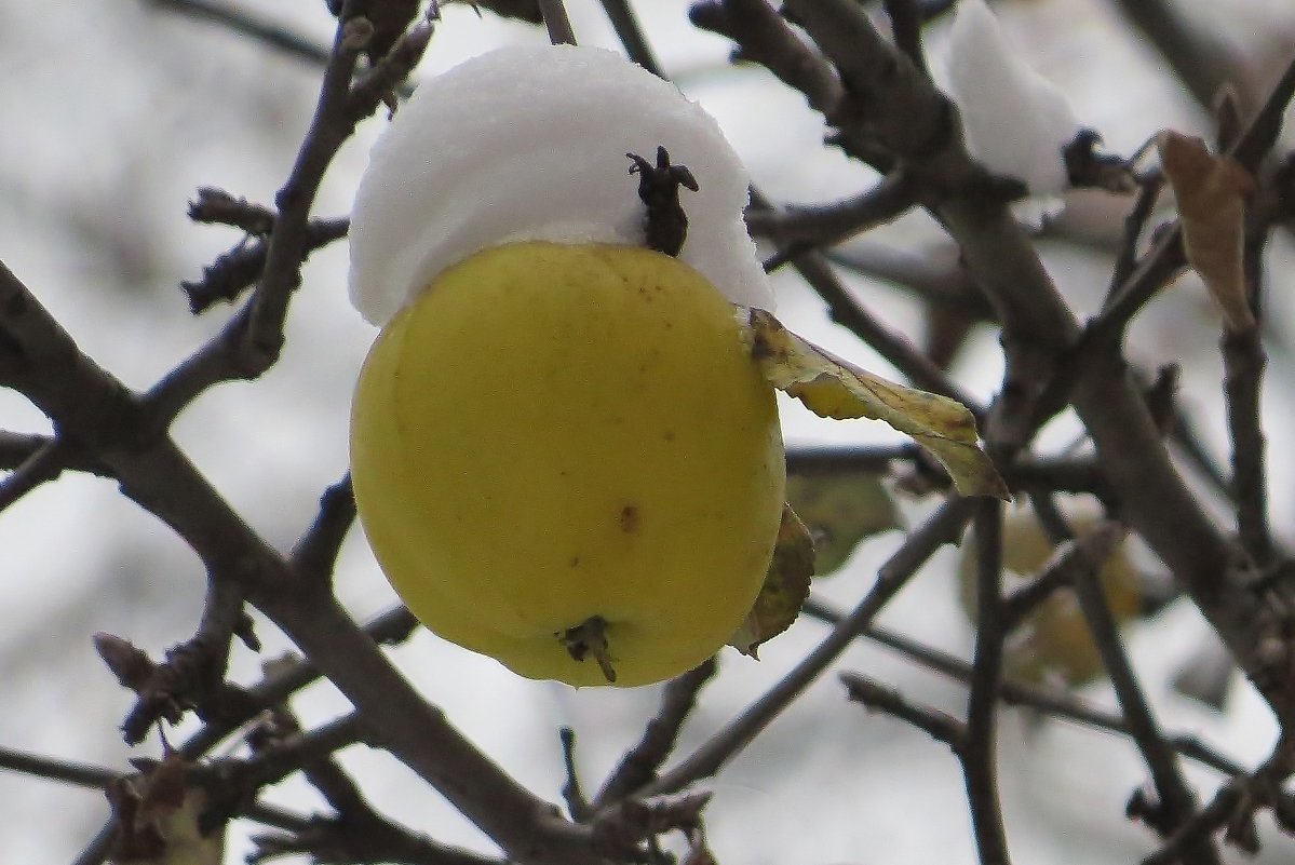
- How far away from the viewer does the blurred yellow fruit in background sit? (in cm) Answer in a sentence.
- In this image, the depth of the blurred yellow fruit in background is roughly 64.0 centimetres.
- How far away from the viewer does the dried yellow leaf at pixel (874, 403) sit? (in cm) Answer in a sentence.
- In this image, the depth of the dried yellow leaf at pixel (874, 403) is roughly 29.5 centimetres.
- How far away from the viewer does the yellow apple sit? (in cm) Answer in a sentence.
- In this image, the depth of the yellow apple is roughly 29.3 centimetres.
